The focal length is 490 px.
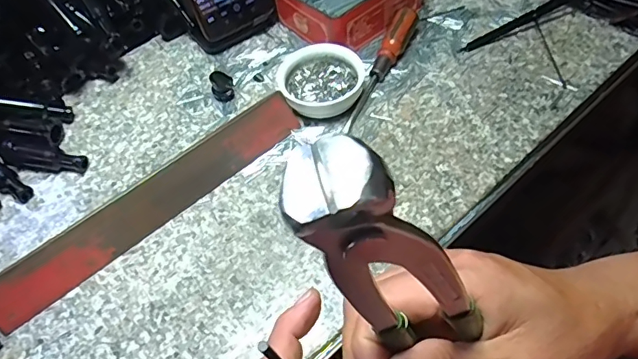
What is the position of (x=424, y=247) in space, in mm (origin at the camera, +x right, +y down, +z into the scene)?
(27, 17, 127)

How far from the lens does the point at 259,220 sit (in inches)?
14.57

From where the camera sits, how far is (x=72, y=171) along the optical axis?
41.3cm

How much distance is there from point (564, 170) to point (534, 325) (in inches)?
27.27

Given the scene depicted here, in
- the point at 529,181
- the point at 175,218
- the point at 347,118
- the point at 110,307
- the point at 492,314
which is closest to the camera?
the point at 492,314

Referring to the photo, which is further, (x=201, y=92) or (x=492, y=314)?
(x=201, y=92)

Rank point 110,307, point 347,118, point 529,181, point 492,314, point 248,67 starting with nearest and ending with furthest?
point 492,314 → point 110,307 → point 347,118 → point 248,67 → point 529,181

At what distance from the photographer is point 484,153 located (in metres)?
0.389

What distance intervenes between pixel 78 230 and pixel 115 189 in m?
0.055

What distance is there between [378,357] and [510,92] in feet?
0.997

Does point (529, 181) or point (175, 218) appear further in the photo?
point (529, 181)

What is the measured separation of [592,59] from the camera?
439 mm

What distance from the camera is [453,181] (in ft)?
1.228

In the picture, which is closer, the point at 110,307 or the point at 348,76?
the point at 110,307

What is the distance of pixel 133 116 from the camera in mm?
448

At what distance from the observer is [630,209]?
796 mm

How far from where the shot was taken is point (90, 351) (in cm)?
32.3

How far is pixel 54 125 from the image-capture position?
16.63 inches

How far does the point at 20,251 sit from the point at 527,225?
0.792 metres

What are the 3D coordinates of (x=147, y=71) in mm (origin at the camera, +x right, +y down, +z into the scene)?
(-168, -106, 483)

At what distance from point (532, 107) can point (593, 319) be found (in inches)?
9.70

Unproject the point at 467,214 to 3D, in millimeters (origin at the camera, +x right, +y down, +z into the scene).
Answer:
(108, 25, 361)

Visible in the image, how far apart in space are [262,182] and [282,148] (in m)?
0.036
